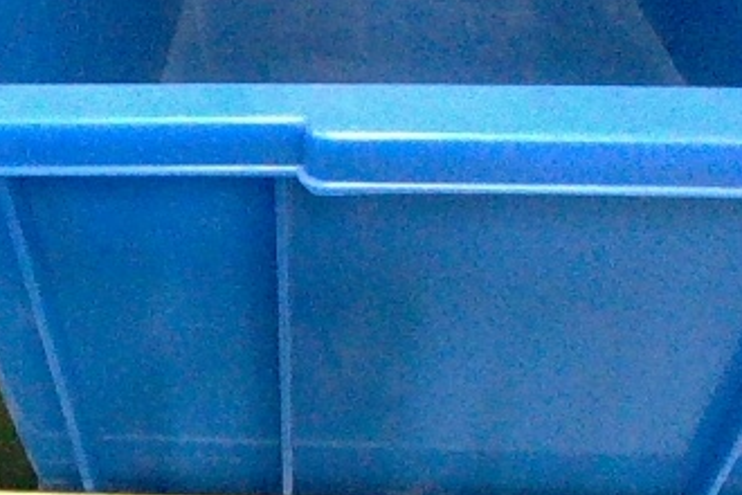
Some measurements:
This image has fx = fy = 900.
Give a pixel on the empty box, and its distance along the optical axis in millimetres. (457,158), 180mm
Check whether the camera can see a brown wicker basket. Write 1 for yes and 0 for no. 0
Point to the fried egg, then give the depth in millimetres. Not found
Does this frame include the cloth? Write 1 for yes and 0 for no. 0
